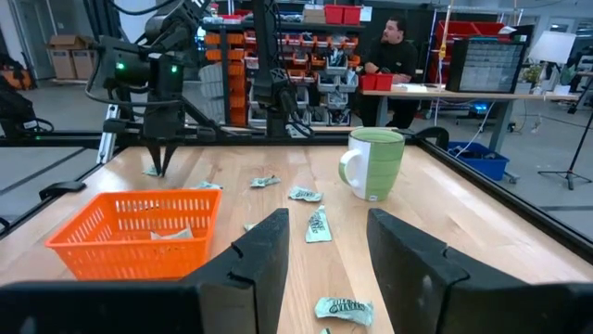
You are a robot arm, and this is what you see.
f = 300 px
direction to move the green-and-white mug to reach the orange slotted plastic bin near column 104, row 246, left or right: left
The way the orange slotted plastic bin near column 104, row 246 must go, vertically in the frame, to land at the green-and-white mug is up.
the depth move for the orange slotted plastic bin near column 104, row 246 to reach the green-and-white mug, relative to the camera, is farther
